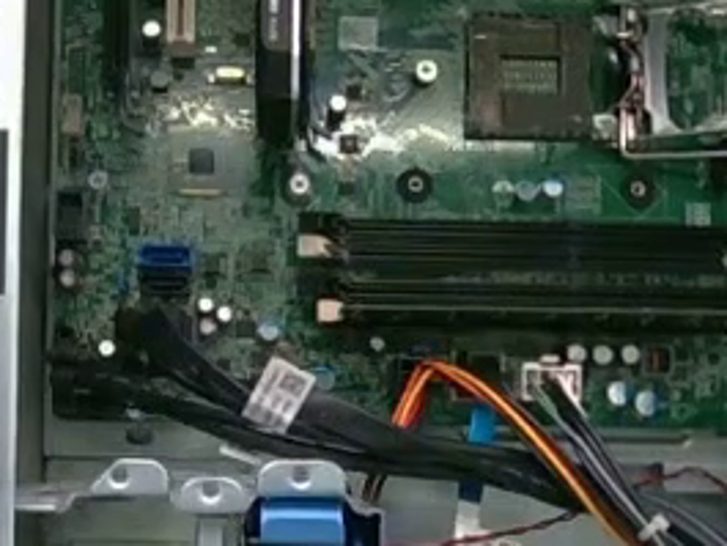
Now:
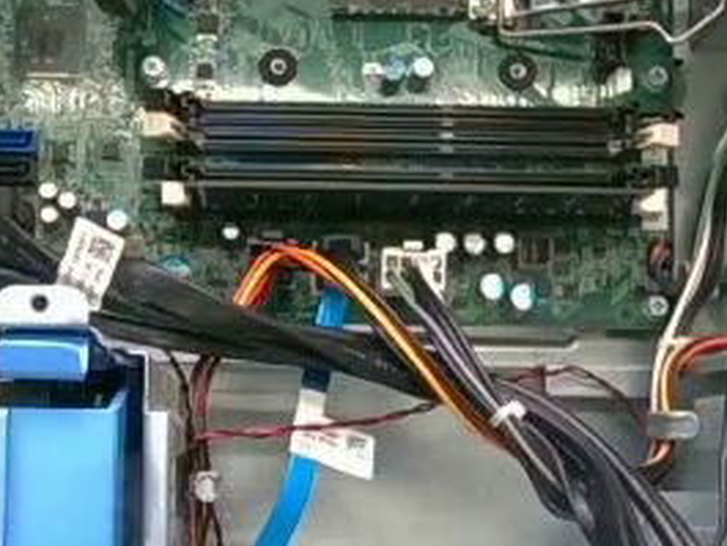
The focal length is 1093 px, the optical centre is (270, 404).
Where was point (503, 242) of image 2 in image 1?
[629, 354]
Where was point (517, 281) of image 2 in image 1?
[639, 387]
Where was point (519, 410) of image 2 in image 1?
[663, 524]
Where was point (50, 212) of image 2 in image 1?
[208, 324]
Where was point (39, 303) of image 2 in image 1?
[300, 476]
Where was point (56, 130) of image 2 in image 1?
[208, 244]
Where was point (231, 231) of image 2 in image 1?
[378, 342]
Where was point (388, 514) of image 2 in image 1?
out of view
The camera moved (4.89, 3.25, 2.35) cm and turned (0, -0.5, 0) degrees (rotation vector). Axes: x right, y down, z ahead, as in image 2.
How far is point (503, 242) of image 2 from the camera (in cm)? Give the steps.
Same point in image 1: (629, 354)
Lens distortion: small
Without the rotation = (629, 354) rotated by (0, 0.5, 0) degrees = (640, 354)
Shift in x = 640 − 503 = 137 px
Pixels from centre = 640 − 270 = 370 px
Depth = (focal length × move right − pixels from centre × move ahead) ÷ shift = (1093 × 4.89 − 370 × 2.35) ÷ 137 = (5344.77 − 869.5) ÷ 137 = 4475.27 ÷ 137 = 32.7 cm
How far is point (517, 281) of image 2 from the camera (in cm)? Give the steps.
Same point in image 1: (639, 387)
Lens distortion: small
Without the rotation = (639, 387) rotated by (0, 0.5, 0) degrees = (650, 387)
Shift in x = 650 − 517 = 133 px
Pixels from centre = 650 − 270 = 380 px
Depth = (focal length × move right − pixels from centre × move ahead) ÷ shift = (1093 × 4.89 − 380 × 2.35) ÷ 133 = (5344.77 − 893) ÷ 133 = 4451.77 ÷ 133 = 33.5 cm
